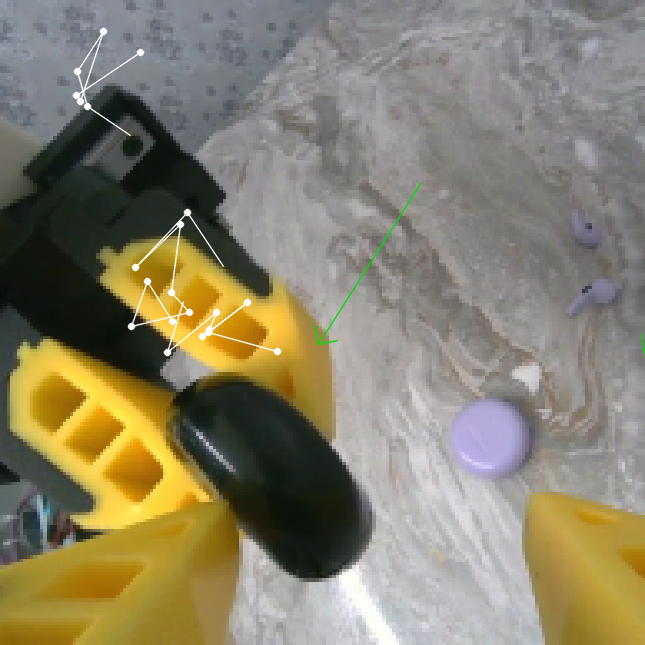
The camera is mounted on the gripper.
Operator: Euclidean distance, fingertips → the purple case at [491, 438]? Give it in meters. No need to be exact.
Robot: 0.24 m
